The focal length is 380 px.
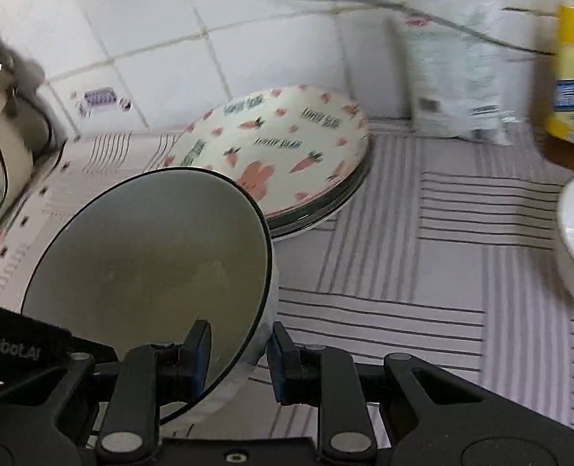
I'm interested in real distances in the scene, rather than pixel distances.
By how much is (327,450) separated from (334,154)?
13.01 inches

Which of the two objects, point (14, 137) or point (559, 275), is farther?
point (14, 137)

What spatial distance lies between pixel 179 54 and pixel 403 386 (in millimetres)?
472

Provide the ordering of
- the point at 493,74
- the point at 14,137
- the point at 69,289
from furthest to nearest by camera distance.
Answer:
the point at 14,137, the point at 493,74, the point at 69,289

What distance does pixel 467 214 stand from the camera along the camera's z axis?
31.3 cm

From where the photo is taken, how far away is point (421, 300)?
280 millimetres

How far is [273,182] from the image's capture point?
370 millimetres

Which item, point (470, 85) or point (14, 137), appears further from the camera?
point (14, 137)

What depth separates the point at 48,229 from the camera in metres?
0.470

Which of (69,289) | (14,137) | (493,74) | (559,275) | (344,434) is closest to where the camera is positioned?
(344,434)

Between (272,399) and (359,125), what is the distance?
0.819 feet

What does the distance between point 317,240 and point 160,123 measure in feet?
1.142

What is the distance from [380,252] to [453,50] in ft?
0.640

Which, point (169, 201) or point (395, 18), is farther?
point (395, 18)

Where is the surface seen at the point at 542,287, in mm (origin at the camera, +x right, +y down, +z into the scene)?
(201, 40, 252)

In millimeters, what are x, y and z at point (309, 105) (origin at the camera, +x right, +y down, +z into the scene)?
(27, -139, 409)

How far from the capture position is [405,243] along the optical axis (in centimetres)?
31.3

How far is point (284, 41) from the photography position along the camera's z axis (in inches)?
15.48

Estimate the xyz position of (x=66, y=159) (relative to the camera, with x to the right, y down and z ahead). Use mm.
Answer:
(-370, -128, 572)

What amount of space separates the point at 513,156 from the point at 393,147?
0.129m

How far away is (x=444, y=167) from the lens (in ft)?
1.154

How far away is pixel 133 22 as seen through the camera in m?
0.407

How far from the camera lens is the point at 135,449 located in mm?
51
